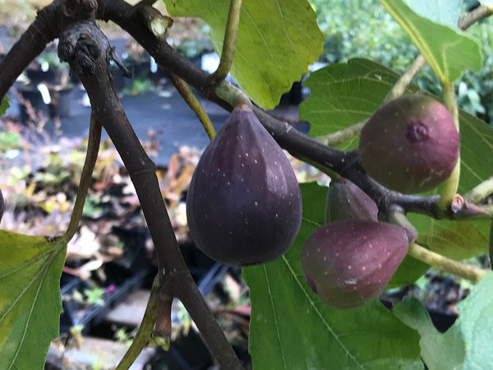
Please work out how wide the ripening fig located at x=244, y=195 is.
A. 0.038m
B. 0.018m
C. 0.080m
A. 0.038m
What's the end-to-end length of the leaf stem located at x=85, y=177?
A. 0.162m
B. 0.053m
C. 0.093m
B. 0.053m
Between the green fig leaf located at x=346, y=95 and the ripening fig located at x=244, y=195, what's closest to the camera?
A. the ripening fig
B. the green fig leaf
A. the ripening fig
